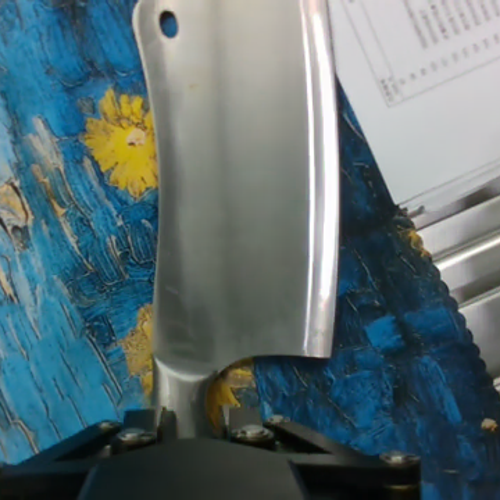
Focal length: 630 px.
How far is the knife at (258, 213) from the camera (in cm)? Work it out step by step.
Actual size ~ 8.0 cm
Endpoints: (159, 219), (338, 209)
Size in the image = sqrt((338 - 159)**2 + (219 - 209)**2) = 179 px
Distance = focal length * actual size / size in the image = 630 * 8.0 / 179 = 28.2 cm
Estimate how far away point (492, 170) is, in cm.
28.5
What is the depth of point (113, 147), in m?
0.281
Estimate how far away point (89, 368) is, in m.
0.283
